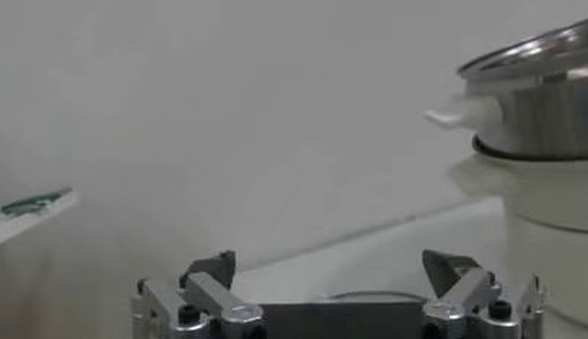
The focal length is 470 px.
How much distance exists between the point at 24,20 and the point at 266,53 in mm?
384

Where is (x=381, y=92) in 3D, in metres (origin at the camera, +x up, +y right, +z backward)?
(0.115, 0.132, -0.695)

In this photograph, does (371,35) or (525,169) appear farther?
(371,35)

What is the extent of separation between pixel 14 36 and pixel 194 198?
0.38 meters

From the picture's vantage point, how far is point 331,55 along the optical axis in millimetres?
690

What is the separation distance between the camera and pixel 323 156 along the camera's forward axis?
0.72 m

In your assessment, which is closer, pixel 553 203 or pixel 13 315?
pixel 553 203

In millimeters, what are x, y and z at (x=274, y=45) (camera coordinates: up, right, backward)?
(186, -29, -695)

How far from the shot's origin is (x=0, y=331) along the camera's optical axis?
0.84 meters

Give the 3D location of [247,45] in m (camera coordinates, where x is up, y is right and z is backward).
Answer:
(0.187, -0.069, -0.699)

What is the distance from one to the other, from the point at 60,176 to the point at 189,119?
0.24m

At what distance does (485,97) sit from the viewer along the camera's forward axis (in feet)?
1.20

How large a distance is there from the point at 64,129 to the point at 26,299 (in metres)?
0.31

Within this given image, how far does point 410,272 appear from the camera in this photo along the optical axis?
0.57 m

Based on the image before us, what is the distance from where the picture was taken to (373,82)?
0.69 m

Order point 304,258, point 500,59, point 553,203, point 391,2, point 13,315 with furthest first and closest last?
point 13,315, point 304,258, point 391,2, point 500,59, point 553,203

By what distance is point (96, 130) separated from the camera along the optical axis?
29.66 inches

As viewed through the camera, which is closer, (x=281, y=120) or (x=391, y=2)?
(x=391, y=2)

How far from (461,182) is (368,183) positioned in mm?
324

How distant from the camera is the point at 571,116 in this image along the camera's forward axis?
30.5cm

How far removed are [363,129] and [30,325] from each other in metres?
0.67

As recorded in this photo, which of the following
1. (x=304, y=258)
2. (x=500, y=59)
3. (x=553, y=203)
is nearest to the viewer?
(x=553, y=203)

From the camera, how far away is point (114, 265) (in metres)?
0.80
